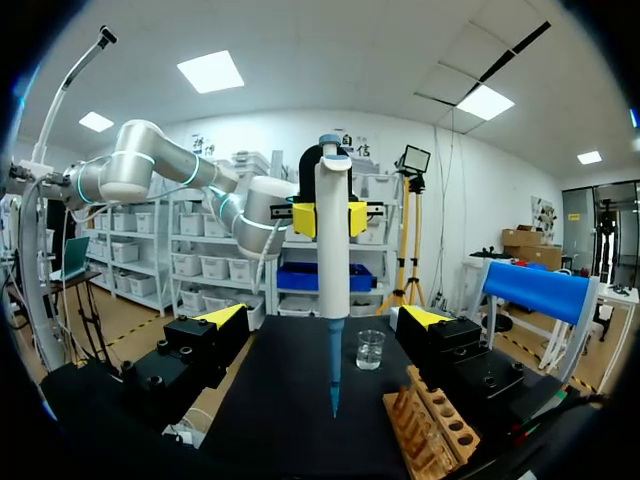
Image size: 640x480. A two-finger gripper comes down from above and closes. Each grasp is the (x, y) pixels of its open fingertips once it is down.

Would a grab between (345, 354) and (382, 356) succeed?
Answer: No

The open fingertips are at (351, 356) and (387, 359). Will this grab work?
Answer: No

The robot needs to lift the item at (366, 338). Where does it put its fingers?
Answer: [[352, 344], [387, 347]]

